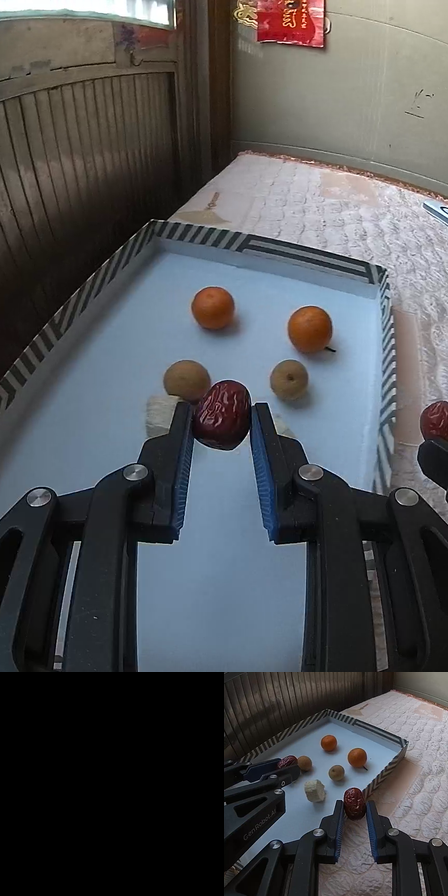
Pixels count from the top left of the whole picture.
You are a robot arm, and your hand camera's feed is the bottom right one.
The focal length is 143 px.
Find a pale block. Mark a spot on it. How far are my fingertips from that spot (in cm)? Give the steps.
Where the fingertips would meet: at (353, 808), depth: about 12.9 cm
Pale block: at (314, 790), depth: about 18.2 cm
Forward = object depth - fingertip depth = 18.2 - 12.9 = 5.3 cm
Right of the fingertips: about -5.0 cm
Down from the fingertips: about -0.8 cm
Total distance = sqrt(forward^2 + right^2 + down^2) = sqrt(5.3^2 + (-5.0)^2 + (-0.8)^2) = 7.3 cm
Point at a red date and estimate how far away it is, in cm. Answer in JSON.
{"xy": [354, 804], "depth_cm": 11.6}
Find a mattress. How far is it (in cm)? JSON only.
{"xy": [432, 780], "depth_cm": 22.4}
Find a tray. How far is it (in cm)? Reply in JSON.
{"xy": [387, 766], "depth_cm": 20.1}
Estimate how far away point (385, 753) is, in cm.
26.9
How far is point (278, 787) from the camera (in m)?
0.111
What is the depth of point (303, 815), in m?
0.185
